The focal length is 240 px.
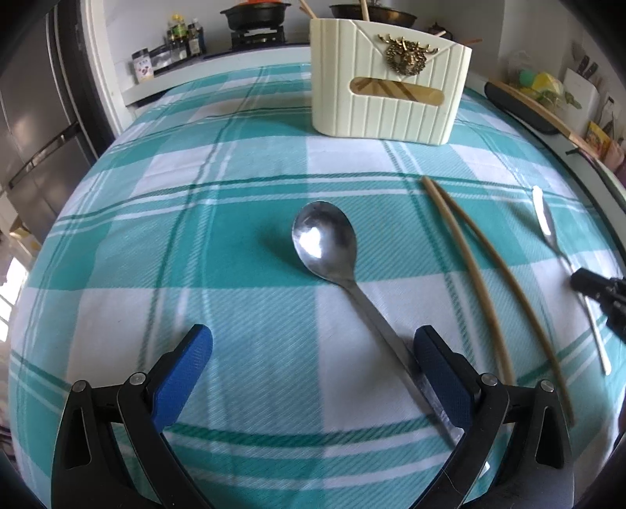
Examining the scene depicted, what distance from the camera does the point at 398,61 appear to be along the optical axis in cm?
14.9

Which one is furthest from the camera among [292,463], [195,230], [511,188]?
[511,188]

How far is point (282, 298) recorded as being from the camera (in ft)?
0.410

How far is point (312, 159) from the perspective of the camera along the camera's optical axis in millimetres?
200

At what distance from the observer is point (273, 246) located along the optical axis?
145mm

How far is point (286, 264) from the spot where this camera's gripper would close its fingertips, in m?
0.036

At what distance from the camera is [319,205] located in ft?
0.430

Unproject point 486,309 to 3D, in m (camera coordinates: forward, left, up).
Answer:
(0.112, -0.103, -0.029)

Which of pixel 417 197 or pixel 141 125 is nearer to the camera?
pixel 417 197

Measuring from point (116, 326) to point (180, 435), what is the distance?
0.079 metres

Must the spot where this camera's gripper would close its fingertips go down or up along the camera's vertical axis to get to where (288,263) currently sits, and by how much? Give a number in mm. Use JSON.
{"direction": "up", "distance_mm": 33}

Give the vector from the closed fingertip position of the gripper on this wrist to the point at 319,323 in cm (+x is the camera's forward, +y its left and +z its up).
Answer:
(-1.4, -0.4, 0.3)

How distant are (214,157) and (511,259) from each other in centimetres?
27.4

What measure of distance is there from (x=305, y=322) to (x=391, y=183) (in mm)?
129

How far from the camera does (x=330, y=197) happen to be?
0.557 feet

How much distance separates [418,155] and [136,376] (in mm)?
268

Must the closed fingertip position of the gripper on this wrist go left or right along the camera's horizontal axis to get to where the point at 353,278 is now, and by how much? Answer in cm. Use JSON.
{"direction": "right", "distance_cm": 2.3}

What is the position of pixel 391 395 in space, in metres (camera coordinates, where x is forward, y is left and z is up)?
(0.094, -0.037, -0.062)

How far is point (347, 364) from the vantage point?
0.341 feet

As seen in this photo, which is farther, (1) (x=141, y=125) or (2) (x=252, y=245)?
(1) (x=141, y=125)

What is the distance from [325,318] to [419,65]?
22.4 cm

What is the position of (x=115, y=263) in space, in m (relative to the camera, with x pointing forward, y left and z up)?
(0.138, 0.148, -0.003)

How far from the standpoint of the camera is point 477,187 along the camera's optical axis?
183 millimetres

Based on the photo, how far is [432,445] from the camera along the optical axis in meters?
0.077

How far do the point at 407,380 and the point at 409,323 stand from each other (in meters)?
0.030

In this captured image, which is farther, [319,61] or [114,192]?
[114,192]

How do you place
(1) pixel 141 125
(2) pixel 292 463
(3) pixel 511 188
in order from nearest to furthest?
(2) pixel 292 463 → (3) pixel 511 188 → (1) pixel 141 125
